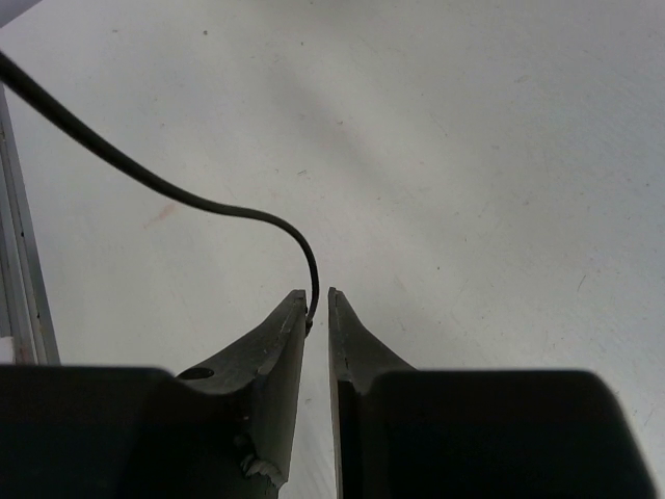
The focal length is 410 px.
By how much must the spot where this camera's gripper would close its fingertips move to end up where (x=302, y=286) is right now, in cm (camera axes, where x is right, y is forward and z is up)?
(-1.1, 9.1, -0.1)

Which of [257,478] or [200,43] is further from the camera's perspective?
[200,43]

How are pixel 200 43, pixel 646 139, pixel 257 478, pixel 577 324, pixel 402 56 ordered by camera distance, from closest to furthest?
pixel 257 478, pixel 577 324, pixel 646 139, pixel 402 56, pixel 200 43

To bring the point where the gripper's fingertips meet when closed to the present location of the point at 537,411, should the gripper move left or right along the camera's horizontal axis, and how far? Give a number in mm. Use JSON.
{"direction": "right", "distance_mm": 22}

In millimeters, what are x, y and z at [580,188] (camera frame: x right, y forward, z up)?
(134, 218, 36)

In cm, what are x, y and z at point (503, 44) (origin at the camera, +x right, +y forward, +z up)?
(11.4, 27.0, 14.2)

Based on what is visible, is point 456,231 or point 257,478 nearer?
point 257,478

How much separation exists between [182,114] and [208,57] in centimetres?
6.3

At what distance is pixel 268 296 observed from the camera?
0.799 ft

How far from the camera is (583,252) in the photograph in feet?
0.671

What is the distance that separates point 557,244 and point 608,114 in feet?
0.288

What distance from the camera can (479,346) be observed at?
201 mm

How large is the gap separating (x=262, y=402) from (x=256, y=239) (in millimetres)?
202

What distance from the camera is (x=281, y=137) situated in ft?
0.957

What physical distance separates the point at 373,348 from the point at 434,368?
13.3 cm

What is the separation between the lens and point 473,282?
21.4 cm

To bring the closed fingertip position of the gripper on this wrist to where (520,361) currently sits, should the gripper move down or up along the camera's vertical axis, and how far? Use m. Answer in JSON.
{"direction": "down", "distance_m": 0.034}

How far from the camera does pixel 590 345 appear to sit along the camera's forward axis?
18.7 cm

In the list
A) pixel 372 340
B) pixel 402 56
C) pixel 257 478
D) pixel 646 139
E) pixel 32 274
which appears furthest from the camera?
pixel 32 274

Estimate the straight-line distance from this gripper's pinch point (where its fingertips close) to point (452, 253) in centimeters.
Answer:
10.5

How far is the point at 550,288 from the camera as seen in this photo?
20.2cm

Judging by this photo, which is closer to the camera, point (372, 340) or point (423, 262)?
point (372, 340)

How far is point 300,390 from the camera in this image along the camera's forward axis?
21.6 centimetres

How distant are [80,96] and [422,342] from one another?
38.9cm

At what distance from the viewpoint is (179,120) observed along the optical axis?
33.0 cm

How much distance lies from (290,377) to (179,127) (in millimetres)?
282

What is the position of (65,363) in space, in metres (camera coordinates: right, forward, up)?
(-0.176, 0.265, -0.071)
